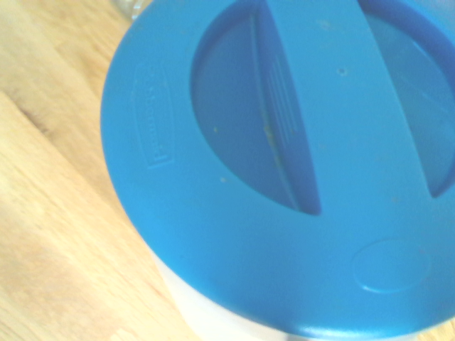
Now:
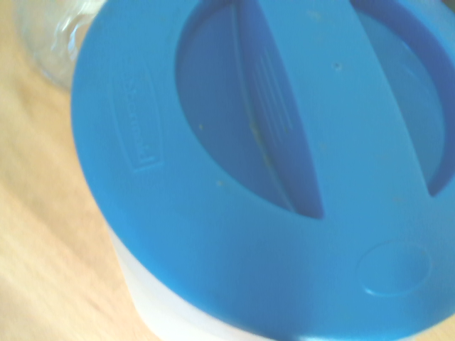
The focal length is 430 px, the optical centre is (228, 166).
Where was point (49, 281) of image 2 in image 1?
[110, 263]
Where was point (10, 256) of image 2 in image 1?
[71, 235]
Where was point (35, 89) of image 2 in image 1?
[102, 61]
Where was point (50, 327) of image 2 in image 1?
[110, 312]
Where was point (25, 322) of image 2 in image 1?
[85, 306]
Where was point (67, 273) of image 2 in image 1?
[128, 255]
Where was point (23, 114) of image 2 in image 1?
[88, 86]
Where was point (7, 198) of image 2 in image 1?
[70, 174]
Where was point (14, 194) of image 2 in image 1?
[78, 170]
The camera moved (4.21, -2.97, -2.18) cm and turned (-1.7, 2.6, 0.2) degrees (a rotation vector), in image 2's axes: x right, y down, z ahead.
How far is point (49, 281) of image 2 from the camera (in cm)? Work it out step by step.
In image 1: (110, 263)
Lens distortion: small
Without the rotation = (110, 263) rotated by (1.7, -2.6, -0.2) degrees = (90, 251)
Disparity in x = 90 - 49 = 41 px
Pixels from centre = 90 - 228 = -138 px
Depth = (focal length · move right - pixels from centre · move ahead) / disparity = (430 · 4.21 - (-138) · (-2.18)) / 41 = (1810.3 - 300.84) / 41 = 1509.46 / 41 = 36.8 cm
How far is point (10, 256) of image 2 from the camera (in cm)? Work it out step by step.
In image 1: (71, 235)
Lens distortion: small
Without the rotation = (71, 235) rotated by (1.7, -2.6, -0.2) degrees = (49, 224)
Disparity in x = 49 - 10 = 39 px
Pixels from centre = 49 - 228 = -179 px
Depth = (focal length · move right - pixels from centre · move ahead) / disparity = (430 · 4.21 - (-179) · (-2.18)) / 39 = (1810.3 - 390.22) / 39 = 1420.08 / 39 = 36.4 cm
